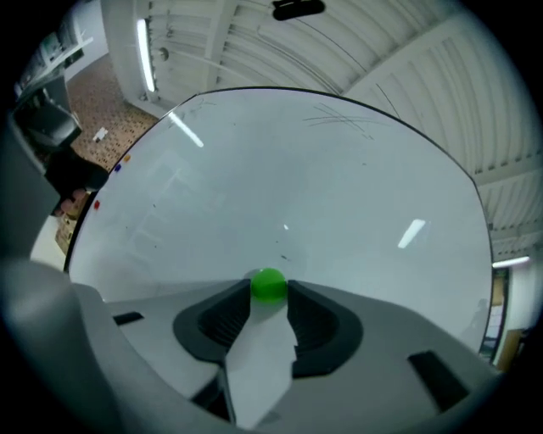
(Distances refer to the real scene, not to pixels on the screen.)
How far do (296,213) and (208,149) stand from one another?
0.18 metres

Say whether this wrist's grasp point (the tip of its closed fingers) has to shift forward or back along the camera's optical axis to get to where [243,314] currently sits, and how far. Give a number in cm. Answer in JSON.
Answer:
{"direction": "back", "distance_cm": 1.9}

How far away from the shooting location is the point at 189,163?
7.11 inches

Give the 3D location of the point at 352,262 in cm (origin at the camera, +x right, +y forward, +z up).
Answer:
(7.9, 10.9, -4.6)

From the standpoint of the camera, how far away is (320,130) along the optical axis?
0.19 metres

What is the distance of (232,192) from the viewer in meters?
0.15

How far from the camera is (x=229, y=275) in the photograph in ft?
0.37

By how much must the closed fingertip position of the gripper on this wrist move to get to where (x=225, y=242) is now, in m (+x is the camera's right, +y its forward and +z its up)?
(-0.040, 0.019, 0.025)

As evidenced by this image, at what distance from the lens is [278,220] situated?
13.1 cm

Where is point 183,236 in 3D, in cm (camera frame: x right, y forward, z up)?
(-10.1, 13.1, -2.5)

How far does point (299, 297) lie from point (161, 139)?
431 millimetres

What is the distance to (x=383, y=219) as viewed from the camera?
123 mm

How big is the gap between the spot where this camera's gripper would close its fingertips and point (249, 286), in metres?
0.01

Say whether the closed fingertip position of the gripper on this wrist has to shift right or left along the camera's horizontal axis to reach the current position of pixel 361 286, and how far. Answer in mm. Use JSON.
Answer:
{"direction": "right", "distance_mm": 94}

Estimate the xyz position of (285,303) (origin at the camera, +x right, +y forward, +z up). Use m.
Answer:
(0.012, 0.096, -0.074)

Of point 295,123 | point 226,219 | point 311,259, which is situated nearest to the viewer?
point 311,259

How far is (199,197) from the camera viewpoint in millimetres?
151

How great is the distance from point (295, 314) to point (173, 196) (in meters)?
0.20

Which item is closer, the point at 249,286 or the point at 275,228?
the point at 249,286

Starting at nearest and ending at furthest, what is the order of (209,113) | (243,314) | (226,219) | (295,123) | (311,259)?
(243,314)
(311,259)
(226,219)
(295,123)
(209,113)

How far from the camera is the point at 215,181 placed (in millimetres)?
158

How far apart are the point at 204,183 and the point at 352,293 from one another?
0.698ft

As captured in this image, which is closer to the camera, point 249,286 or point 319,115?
point 249,286

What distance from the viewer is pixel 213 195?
150 mm

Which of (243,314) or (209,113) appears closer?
(243,314)

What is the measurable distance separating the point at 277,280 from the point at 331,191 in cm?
11.3

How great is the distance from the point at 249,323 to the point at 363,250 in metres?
0.13
